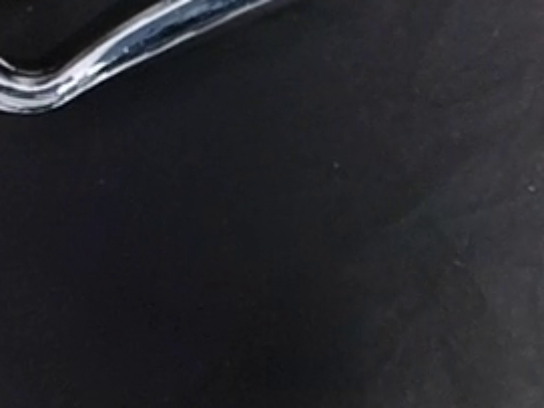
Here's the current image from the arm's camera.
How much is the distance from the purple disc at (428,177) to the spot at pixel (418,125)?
I'd need a view that shows the purple disc, and this one doesn't.
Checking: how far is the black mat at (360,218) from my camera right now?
0.13 m
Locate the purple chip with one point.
The camera can't see the purple chip from here.
